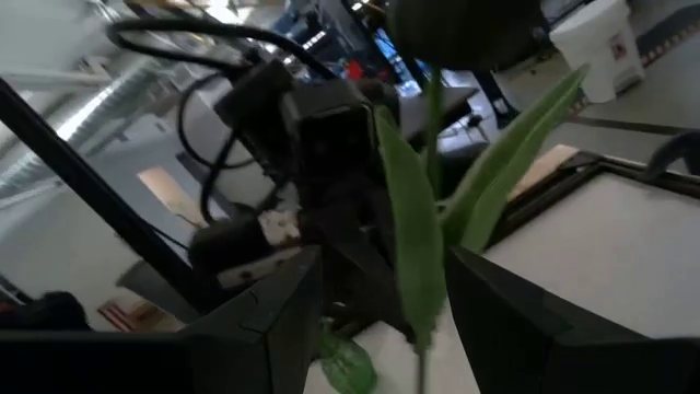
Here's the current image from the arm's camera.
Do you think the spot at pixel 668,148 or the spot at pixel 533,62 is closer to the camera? the spot at pixel 668,148
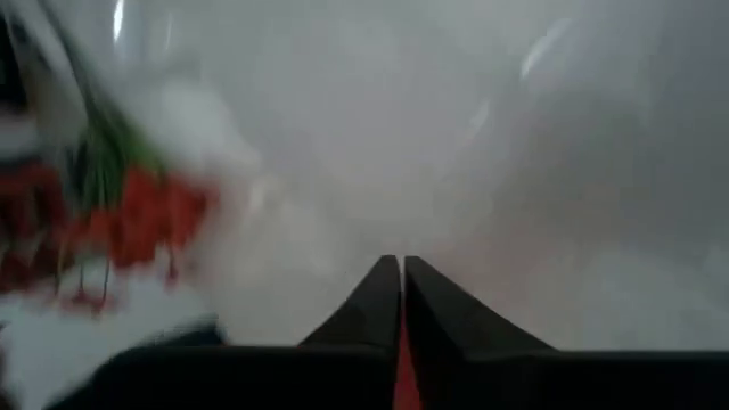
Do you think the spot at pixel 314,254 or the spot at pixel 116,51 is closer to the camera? the spot at pixel 314,254
